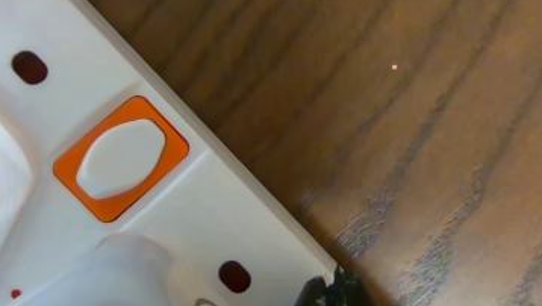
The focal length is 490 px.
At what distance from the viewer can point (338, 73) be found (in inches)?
4.66

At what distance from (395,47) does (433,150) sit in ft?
0.090

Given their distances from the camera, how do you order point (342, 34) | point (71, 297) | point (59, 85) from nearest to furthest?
point (71, 297)
point (59, 85)
point (342, 34)

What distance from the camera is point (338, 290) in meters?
0.085

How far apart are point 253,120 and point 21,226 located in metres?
0.053

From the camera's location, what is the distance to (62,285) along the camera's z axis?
0.241 ft

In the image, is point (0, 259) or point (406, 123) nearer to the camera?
point (0, 259)

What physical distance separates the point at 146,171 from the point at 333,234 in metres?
0.050

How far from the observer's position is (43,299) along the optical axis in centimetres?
7.3

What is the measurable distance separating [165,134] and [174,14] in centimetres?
3.3

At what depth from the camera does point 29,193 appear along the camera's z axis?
0.094m

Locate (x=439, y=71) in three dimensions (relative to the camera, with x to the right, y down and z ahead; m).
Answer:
(0.042, -0.020, 0.118)

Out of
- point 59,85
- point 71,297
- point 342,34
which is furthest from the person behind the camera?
point 342,34

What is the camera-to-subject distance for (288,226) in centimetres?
10.7

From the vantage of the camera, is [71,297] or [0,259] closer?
[71,297]

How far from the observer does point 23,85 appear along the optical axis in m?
0.094

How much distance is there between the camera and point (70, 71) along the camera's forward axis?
97 millimetres

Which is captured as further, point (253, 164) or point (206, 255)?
point (253, 164)

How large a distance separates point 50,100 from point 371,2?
74 millimetres

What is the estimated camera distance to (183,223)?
0.099m

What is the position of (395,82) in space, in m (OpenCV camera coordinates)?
(0.031, -0.017, 0.119)

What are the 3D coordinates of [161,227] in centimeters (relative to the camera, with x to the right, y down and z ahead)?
(-2.1, 1.5, 9.8)
